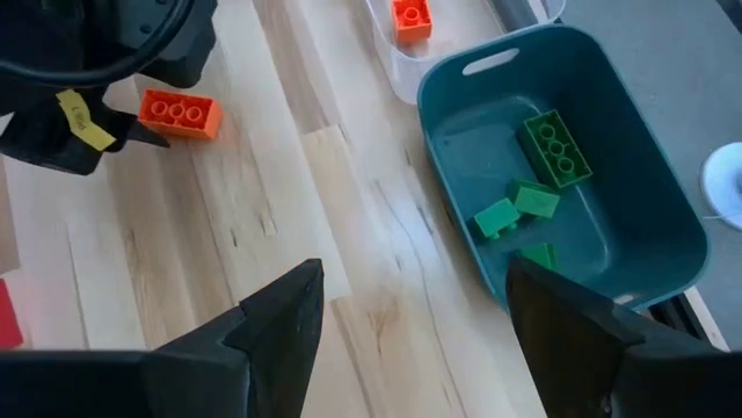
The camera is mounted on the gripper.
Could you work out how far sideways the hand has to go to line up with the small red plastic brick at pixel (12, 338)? Looks like 30.4 cm left.
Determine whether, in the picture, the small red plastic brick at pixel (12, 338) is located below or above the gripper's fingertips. The small red plastic brick at pixel (12, 338) appears below the gripper's fingertips in the picture.
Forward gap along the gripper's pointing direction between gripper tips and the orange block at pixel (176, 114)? Still 25.1 cm.
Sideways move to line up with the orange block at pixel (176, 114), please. Approximately 19.1 cm left.
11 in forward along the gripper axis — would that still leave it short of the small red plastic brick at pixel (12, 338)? No.
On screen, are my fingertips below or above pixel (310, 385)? The fingertips appear above pixel (310, 385) in the frame.
